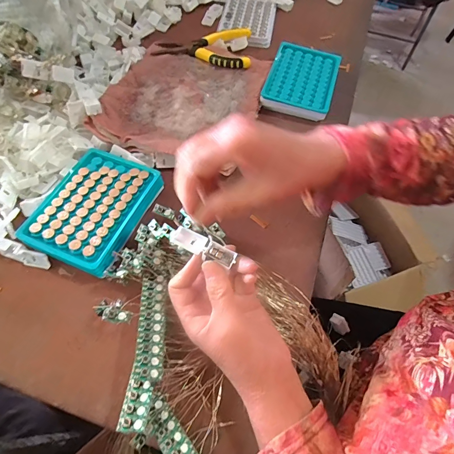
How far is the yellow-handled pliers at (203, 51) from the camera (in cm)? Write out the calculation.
Edge pixels: (151, 54), (250, 30)
Actual size across the view ≈ 16.1 cm
Size in pixels = √((250 − 151)² + (54 − 30)²) = 102 px
Focal length ≈ 330 px
Distance from the camera = focal length × actual size ÷ size in pixels = 330 × 16.1 ÷ 102 = 52.1 cm
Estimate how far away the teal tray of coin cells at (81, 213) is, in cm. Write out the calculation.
Edge pixels: (125, 158), (56, 259)
Actual size across the view ≈ 13.2 cm
Size in pixels = √((125 − 56)² + (259 − 158)²) = 122 px
Distance from the camera = focal length × actual size ÷ size in pixels = 330 × 13.2 ÷ 122 = 35.7 cm
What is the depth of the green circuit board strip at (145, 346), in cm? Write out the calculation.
Edge pixels: (161, 277), (134, 432)
Actual size across the view ≈ 13.2 cm
Size in pixels = √((161 − 134)² + (432 − 277)²) = 157 px
Distance from the camera = focal length × actual size ÷ size in pixels = 330 × 13.2 ÷ 157 = 27.7 cm
